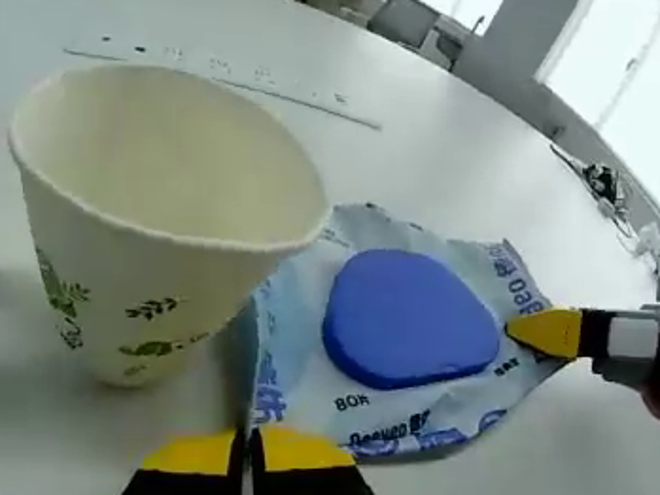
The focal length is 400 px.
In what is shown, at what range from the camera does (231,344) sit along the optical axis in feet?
0.47

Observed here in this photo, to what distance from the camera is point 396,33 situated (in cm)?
260.7

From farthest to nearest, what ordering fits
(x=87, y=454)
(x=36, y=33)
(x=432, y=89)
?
(x=432, y=89), (x=36, y=33), (x=87, y=454)

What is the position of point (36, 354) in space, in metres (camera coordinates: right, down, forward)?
(-0.093, 0.035, 0.100)

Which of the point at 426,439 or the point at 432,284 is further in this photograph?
the point at 432,284

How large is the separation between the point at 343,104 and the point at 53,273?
1.141 feet

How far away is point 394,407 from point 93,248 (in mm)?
128

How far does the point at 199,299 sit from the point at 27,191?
1.59 inches

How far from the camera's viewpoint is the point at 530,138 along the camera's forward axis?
37.65 inches

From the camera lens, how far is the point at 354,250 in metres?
0.20

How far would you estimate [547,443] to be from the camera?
19.6 cm

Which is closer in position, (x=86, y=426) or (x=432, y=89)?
(x=86, y=426)

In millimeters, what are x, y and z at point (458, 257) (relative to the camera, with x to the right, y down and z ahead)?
(81, 6, 240)

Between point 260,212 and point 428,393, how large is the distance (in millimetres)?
109

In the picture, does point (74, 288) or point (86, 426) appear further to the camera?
point (86, 426)

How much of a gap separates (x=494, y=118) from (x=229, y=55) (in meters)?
0.69

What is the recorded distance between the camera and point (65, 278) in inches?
2.71

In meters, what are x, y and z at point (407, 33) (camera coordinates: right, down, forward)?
(0.630, -1.537, 2.581)

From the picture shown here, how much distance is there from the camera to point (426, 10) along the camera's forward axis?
98.86 inches

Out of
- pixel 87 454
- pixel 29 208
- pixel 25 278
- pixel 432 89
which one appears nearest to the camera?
pixel 29 208

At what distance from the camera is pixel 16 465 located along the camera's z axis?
75 millimetres

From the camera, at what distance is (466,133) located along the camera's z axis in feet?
1.82

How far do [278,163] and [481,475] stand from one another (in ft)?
0.54
